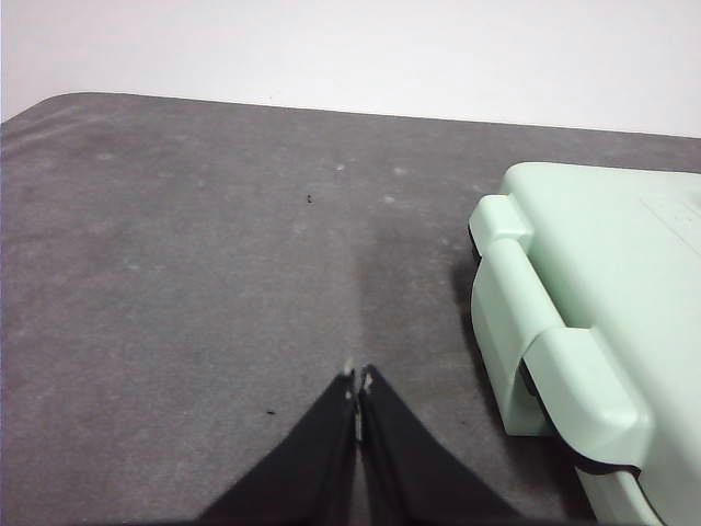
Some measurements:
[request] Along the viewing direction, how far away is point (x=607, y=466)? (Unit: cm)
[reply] 17.7 centimeters
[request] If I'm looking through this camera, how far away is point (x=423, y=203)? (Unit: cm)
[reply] 46.7 centimeters
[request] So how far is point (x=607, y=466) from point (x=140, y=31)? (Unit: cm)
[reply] 66.9 centimeters
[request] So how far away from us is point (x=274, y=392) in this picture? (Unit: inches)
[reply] 10.3 inches
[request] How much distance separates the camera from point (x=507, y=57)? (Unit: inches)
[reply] 25.8 inches
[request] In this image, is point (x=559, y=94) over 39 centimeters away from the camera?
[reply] yes
